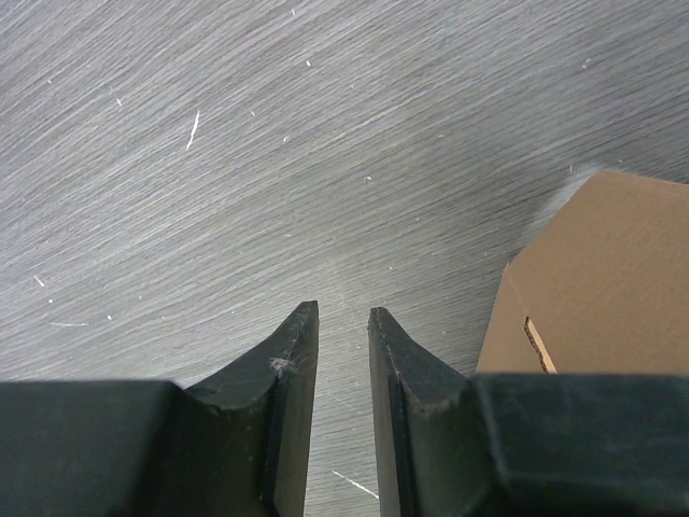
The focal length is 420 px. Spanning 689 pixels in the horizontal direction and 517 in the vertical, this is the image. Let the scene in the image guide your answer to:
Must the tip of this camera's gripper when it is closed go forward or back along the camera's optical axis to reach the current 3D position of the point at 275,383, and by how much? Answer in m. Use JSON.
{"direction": "back", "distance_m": 0.070}

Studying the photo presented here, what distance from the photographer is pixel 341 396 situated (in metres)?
0.278

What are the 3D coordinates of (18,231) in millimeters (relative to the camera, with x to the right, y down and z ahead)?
(-248, -22, 317)

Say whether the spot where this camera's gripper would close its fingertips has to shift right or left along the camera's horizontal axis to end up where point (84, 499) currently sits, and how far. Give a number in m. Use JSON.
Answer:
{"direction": "left", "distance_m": 0.016}

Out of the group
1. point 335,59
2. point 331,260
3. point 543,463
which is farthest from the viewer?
point 331,260

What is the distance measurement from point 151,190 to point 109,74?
7.5 cm

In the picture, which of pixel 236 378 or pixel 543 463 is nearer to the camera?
pixel 543 463

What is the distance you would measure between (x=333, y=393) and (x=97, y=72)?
25.6cm

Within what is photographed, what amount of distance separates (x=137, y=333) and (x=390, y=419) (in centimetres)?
28.2

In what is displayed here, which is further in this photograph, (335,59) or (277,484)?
(335,59)

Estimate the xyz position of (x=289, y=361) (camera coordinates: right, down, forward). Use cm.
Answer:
(-1.2, 2.2, 9.2)

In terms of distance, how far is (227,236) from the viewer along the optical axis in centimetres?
27.0

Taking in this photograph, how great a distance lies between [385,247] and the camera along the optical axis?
9.60 inches

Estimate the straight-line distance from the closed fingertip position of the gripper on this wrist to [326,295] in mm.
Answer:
113

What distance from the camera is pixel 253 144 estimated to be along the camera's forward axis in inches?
9.82

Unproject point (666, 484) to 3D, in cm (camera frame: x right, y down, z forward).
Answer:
(2.3, 1.6, 3.0)

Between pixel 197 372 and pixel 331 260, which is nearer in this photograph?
pixel 331 260

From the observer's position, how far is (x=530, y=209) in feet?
0.715

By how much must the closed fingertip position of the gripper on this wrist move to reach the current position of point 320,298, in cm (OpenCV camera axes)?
(-1.3, 0.7, 11.4)

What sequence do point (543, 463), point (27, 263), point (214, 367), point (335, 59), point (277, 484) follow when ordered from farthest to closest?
point (27, 263) → point (214, 367) → point (335, 59) → point (277, 484) → point (543, 463)

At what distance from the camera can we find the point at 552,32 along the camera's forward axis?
0.196 meters

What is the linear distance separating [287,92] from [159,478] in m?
0.230

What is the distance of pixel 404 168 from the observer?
0.230m

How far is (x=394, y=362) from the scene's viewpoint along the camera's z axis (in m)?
0.091

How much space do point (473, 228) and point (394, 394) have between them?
0.545 feet

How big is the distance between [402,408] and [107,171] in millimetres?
286

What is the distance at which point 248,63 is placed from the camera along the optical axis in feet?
0.780
